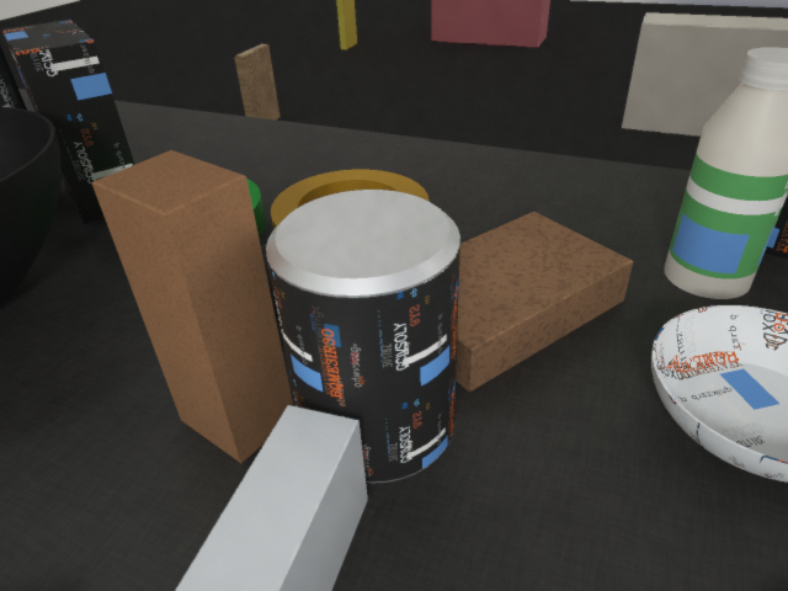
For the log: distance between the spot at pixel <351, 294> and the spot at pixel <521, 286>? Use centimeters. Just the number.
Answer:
15.4
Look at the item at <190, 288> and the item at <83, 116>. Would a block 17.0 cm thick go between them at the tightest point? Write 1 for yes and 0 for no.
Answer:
1
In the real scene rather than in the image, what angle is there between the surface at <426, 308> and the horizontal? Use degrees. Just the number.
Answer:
90
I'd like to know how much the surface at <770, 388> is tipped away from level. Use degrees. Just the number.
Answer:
0
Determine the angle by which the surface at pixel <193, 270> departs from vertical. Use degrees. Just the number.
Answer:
0
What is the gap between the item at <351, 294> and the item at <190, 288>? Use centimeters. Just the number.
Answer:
0.5
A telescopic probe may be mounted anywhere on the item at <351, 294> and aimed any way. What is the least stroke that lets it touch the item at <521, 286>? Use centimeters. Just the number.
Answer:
1.2
